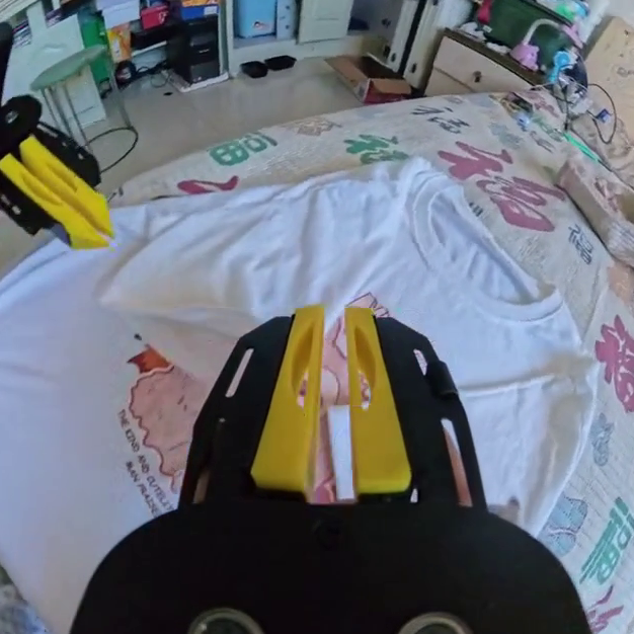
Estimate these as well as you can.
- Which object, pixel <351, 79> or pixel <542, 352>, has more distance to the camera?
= pixel <351, 79>
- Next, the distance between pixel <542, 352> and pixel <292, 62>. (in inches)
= 88.6
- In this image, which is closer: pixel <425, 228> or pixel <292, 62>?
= pixel <425, 228>
